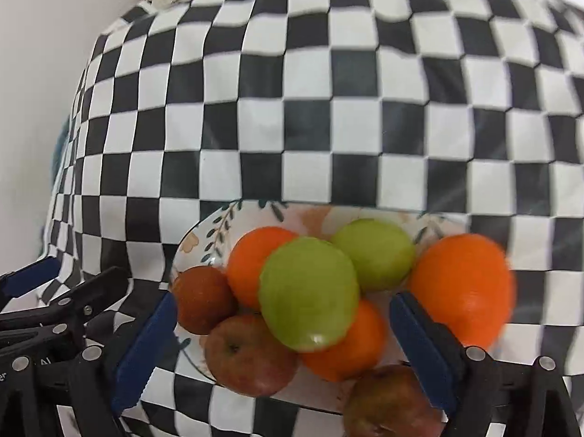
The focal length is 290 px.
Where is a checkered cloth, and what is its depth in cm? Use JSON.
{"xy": [456, 91], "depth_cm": 18.9}
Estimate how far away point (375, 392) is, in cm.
13.3
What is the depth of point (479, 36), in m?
0.17
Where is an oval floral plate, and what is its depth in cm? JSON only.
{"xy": [210, 241], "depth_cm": 25.7}
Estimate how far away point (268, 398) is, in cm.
20.2
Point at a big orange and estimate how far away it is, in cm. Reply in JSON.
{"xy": [463, 281], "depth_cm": 13.7}
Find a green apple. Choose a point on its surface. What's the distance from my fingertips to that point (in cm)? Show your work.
Where the fingertips would meet: pixel (284, 292), depth ≈ 12.9 cm
Green apple: pixel (308, 287), depth ≈ 14.2 cm
Forward = object depth - fingertip depth = 14.2 - 12.9 = 1.3 cm
Right of the fingertips ≈ 1.2 cm
Down from the fingertips ≈ 0.1 cm
Straight-line distance = √(forward² + right² + down²) = √(1.3² + 1.2² + 0.1²) = 1.8 cm
